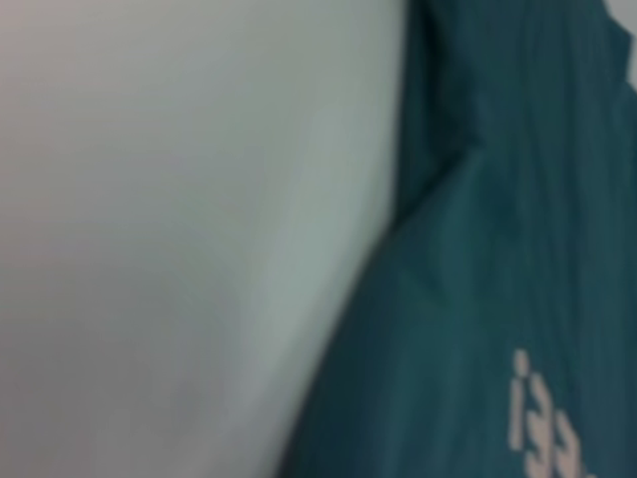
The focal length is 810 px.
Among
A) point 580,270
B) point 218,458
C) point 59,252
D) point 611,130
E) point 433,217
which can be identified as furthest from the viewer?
point 611,130

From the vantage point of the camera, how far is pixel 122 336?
158 mm

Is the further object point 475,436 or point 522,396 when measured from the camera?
point 522,396

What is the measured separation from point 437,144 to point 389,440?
130 millimetres

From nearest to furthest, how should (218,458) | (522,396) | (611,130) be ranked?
1. (218,458)
2. (522,396)
3. (611,130)

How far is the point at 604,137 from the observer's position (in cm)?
62.4

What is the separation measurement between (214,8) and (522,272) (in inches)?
9.41

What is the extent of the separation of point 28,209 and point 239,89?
0.256 ft

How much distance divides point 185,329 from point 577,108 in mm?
448

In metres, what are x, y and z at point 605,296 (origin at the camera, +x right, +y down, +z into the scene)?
(0.192, 0.039, 0.543)

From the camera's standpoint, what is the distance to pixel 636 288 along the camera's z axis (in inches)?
24.92

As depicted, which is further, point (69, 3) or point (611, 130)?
point (611, 130)

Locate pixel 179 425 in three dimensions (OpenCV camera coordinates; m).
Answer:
(-0.029, 0.039, 0.169)

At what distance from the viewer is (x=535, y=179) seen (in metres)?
0.440

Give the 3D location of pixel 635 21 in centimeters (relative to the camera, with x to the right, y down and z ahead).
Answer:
(34.7, -23.9, 89.4)

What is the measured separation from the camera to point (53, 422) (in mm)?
141

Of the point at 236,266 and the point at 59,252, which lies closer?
the point at 59,252

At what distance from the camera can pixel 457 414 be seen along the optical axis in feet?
0.926

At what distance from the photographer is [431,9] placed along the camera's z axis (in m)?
0.317

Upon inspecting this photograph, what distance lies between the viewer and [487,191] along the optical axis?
0.338m

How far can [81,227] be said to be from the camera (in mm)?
153

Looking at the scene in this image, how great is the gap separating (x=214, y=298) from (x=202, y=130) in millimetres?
40

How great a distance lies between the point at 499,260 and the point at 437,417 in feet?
0.390
